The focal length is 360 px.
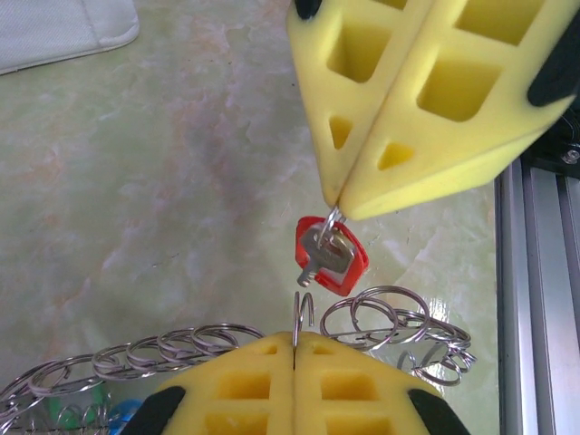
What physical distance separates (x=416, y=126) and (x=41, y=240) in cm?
26.4

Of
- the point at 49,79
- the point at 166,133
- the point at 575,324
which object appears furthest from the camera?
the point at 49,79

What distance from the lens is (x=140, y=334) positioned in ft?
0.694

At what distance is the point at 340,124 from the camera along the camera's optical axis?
6.8cm

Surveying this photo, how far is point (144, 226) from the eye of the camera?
25.3 centimetres

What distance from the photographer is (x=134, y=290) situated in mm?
226

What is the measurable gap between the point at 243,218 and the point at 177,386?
0.200 metres

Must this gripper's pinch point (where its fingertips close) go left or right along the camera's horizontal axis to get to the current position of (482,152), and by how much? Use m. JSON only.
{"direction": "right", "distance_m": 0.031}

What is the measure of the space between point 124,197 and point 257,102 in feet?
0.488

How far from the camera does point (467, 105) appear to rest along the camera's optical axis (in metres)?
0.066

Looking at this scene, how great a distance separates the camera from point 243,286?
0.766ft

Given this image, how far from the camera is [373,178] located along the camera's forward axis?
6.6cm

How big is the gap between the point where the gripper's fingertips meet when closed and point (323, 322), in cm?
12.3

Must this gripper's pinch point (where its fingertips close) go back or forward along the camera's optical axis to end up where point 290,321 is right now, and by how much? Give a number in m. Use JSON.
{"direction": "forward", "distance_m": 0.128}

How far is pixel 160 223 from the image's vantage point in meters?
0.255

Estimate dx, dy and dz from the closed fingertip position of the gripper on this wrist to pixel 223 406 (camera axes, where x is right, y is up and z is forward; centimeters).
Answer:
(-1.2, -0.2, -3.6)

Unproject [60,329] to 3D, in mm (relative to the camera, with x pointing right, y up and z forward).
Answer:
(-137, -67, 210)

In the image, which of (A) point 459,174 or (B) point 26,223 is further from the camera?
(B) point 26,223

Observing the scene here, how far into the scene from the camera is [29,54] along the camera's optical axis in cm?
32.6

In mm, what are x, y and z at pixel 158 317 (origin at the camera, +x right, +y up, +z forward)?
(-81, -62, 218)

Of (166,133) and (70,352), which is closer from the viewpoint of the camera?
(70,352)

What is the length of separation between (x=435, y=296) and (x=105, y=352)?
207mm

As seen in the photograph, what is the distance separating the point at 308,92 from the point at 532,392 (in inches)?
9.49

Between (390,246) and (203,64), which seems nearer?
(390,246)

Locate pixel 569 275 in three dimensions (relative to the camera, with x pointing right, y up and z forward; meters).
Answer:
(0.207, -0.043, 0.262)

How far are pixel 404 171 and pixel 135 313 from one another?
20.5 centimetres

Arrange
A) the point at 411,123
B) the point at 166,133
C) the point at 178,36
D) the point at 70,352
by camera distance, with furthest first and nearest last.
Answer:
the point at 178,36 > the point at 166,133 > the point at 70,352 > the point at 411,123
